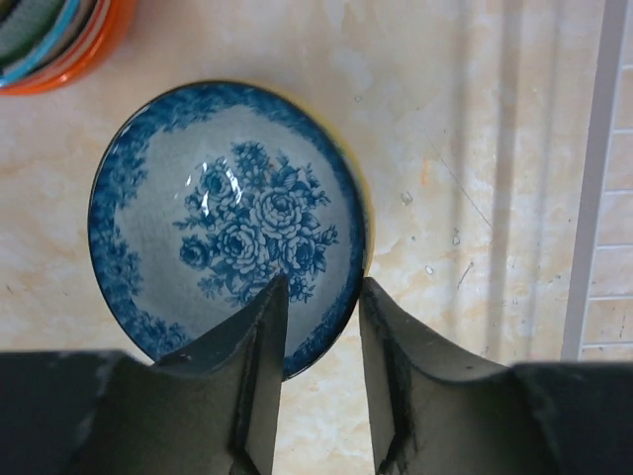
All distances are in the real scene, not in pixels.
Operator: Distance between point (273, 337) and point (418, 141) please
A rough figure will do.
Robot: 6 inches
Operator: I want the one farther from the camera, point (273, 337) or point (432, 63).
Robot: point (432, 63)
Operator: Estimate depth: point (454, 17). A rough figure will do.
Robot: 8 inches
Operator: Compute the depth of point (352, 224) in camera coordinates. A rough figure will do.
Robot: 5 inches
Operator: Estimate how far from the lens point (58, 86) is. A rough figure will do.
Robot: 6 inches
